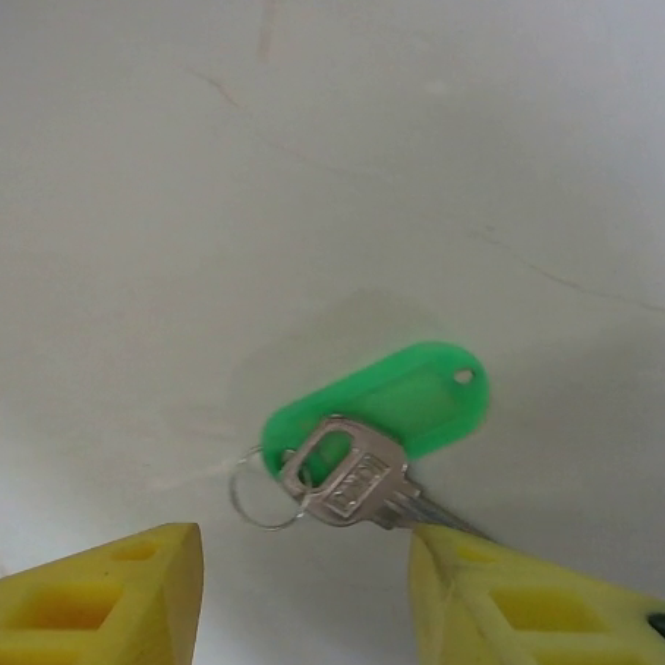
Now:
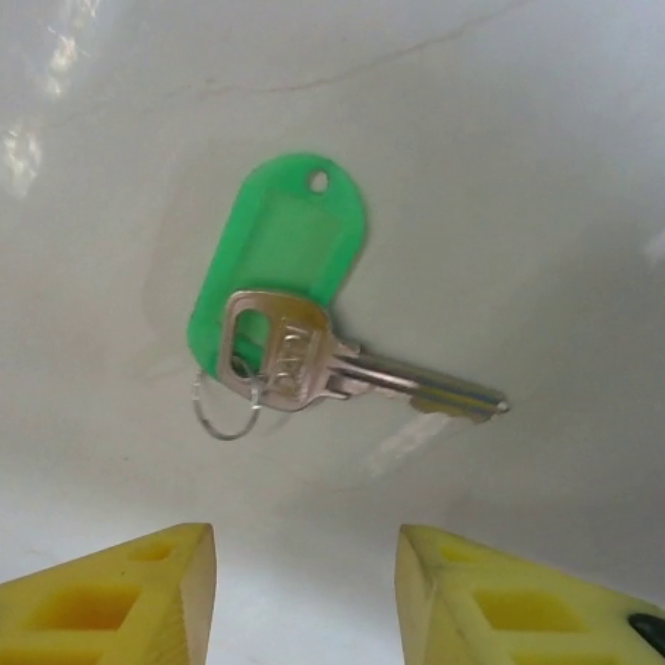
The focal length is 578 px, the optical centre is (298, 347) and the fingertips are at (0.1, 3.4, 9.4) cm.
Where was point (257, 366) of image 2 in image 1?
[319, 480]
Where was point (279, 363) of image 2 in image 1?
[341, 484]
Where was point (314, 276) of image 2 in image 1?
[414, 433]
